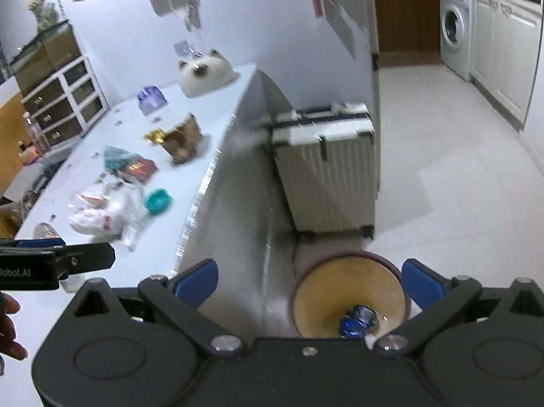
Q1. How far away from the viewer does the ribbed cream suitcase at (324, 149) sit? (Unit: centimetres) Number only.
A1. 91.6

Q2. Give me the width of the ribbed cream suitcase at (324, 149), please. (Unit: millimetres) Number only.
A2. 340

